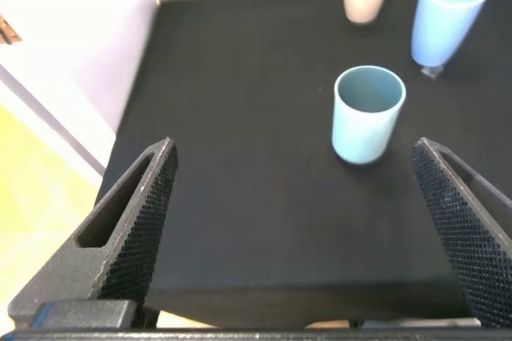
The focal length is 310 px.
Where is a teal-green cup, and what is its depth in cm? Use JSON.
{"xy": [367, 114], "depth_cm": 31.6}
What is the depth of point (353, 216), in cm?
34.9
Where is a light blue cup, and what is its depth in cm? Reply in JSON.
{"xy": [443, 28], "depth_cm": 40.4}
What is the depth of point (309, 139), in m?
0.419
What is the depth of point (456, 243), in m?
0.094
